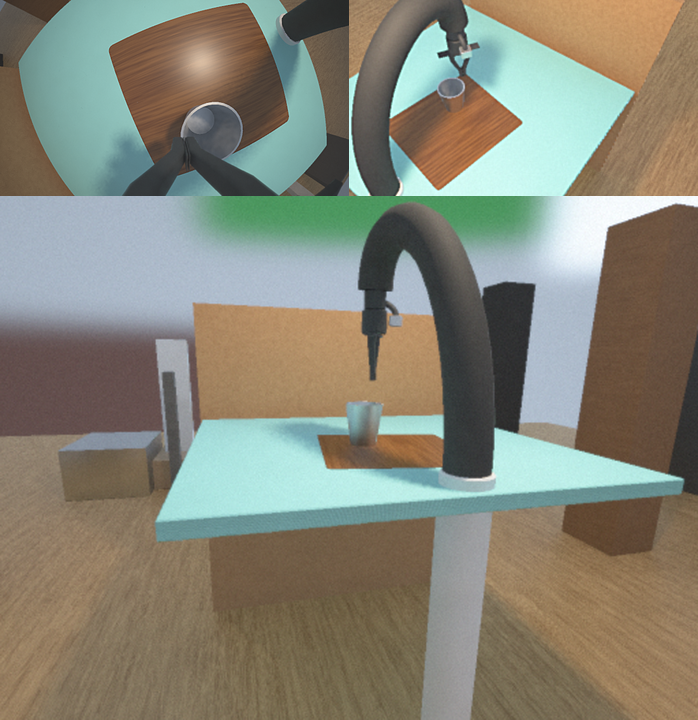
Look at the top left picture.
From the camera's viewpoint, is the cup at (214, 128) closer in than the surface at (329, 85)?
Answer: Yes.
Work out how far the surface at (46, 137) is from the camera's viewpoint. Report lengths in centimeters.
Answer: Approx. 27.4cm.
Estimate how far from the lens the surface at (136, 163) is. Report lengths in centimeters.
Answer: Approx. 27.5cm.
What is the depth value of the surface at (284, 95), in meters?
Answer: Approx. 0.267m.
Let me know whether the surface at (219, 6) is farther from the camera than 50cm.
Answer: No.
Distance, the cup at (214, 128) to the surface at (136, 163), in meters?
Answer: Approx. 0.184m.
